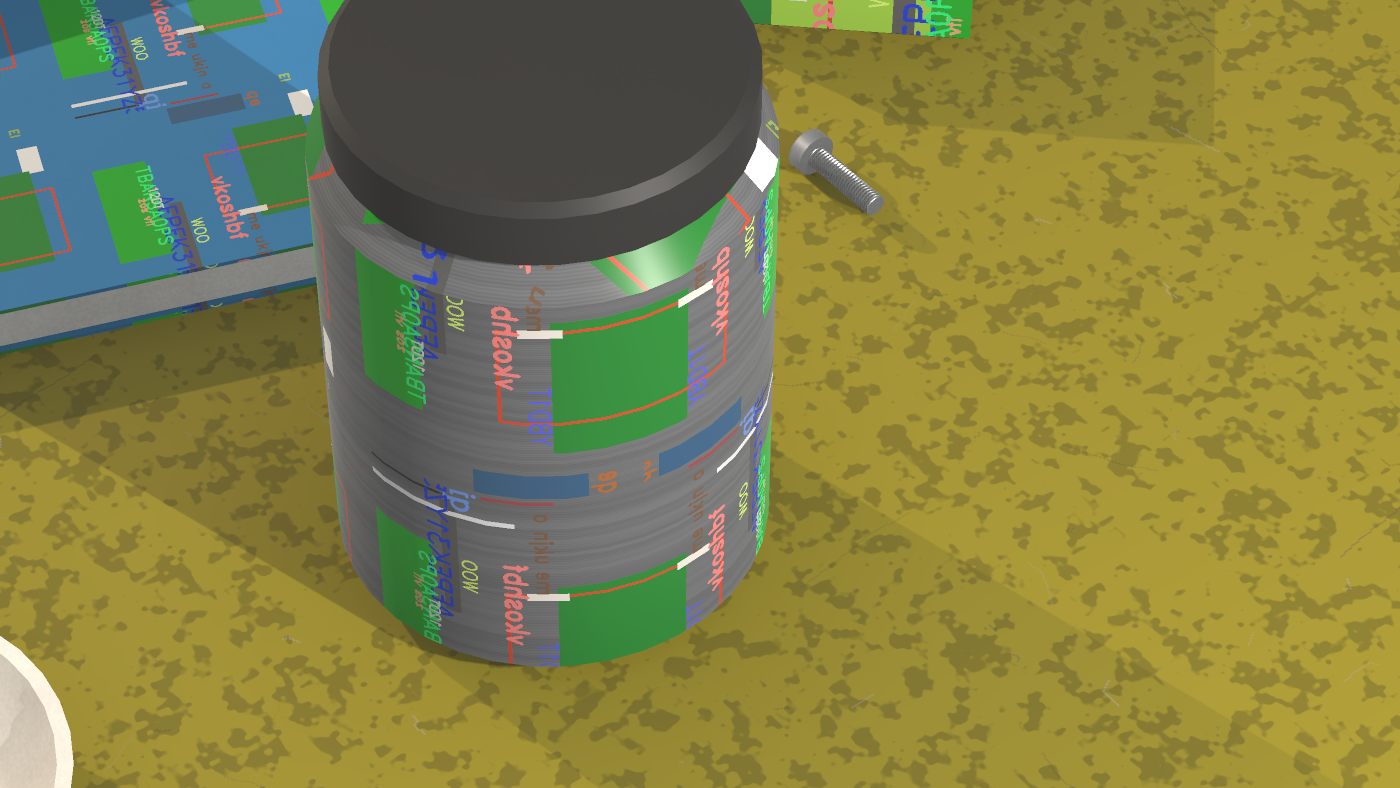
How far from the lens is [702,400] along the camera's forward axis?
27.21 inches

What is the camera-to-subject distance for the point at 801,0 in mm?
854

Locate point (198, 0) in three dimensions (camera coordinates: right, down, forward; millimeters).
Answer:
(-110, -86, 847)

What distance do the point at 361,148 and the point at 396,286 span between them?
0.99 inches

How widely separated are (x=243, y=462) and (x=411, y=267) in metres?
0.122

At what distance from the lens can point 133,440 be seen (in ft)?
2.542

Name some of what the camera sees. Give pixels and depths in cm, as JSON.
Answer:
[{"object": "jar", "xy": [546, 314], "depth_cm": 65.9}]

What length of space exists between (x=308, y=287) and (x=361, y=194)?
0.144 meters

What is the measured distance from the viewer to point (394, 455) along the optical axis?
2.296ft

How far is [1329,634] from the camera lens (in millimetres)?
743

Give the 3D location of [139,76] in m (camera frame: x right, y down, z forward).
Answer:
(-0.120, -0.068, 0.830)

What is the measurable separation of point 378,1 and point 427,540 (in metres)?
0.101

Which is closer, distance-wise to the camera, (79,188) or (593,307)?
(593,307)

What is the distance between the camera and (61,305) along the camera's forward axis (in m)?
0.788

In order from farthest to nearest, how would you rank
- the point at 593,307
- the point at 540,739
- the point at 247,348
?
the point at 247,348 → the point at 540,739 → the point at 593,307

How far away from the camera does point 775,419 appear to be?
78.0 cm

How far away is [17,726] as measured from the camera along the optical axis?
0.713 meters

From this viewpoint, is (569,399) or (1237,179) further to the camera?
(1237,179)
